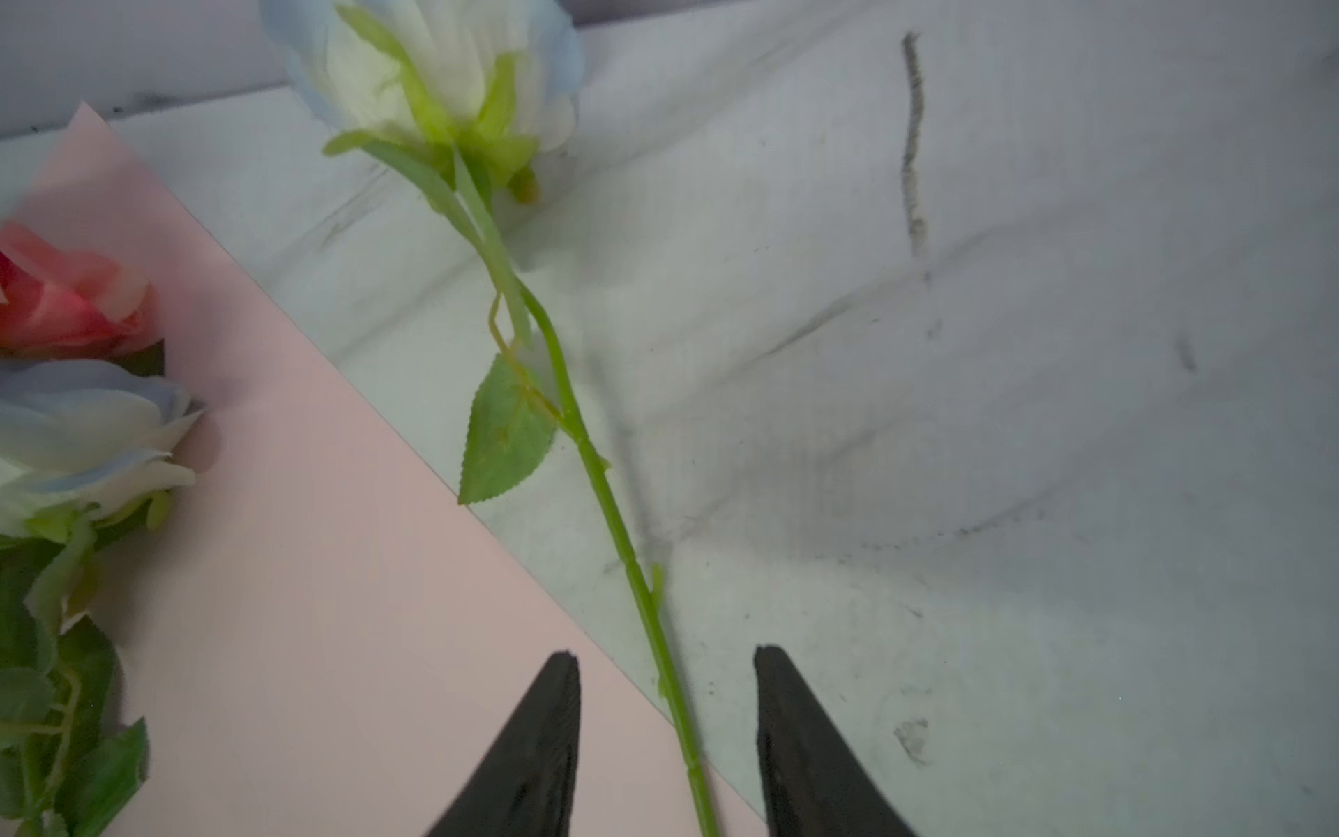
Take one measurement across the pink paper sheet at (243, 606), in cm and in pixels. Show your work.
Actual span: about 15.3 cm
Edges: (125, 718), (410, 450)
Apparent span = sqrt((410 - 125)^2 + (718 - 450)^2) = 391 px
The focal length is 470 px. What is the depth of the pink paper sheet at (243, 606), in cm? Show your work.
Depth = focal length * actual span / apparent span = 470 * 15.3 / 391 = 18.4 cm
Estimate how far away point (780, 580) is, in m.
0.137
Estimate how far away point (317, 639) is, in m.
0.168
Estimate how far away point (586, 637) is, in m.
0.147
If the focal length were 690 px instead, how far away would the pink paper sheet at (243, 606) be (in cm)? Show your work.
Depth = focal length * actual span / apparent span = 690 * 15.3 / 391 = 27.0 cm
